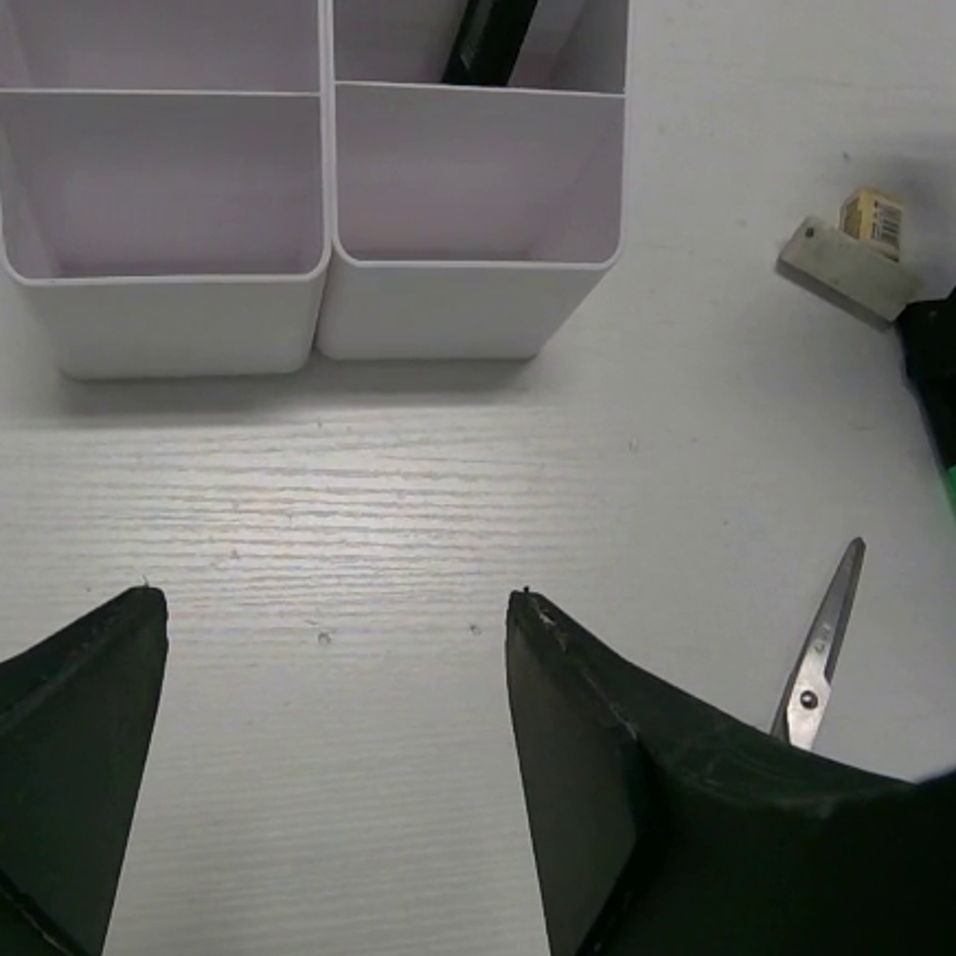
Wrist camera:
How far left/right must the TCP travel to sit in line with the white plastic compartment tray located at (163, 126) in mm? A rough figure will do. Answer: Left 54 mm.
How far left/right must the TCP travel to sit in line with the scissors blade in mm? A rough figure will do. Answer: Right 171 mm.
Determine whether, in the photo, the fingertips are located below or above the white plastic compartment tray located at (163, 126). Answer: Below.
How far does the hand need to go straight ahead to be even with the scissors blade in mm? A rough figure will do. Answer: About 71 mm.
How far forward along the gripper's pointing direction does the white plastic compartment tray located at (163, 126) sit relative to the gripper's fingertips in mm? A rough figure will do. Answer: About 165 mm.
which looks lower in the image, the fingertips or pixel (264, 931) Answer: Pixel (264, 931).
